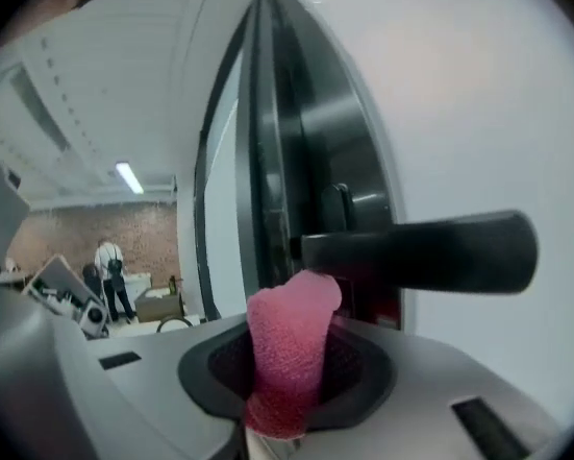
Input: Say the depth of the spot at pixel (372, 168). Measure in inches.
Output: 4.4 inches.
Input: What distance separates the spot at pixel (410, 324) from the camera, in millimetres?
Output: 95 millimetres.
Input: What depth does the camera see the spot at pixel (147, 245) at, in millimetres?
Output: 2970 millimetres.
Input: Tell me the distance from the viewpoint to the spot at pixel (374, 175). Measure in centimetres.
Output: 11.1 centimetres.
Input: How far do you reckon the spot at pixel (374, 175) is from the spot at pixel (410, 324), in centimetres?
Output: 12.2 centimetres.
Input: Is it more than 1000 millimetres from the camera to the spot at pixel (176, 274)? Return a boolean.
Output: True
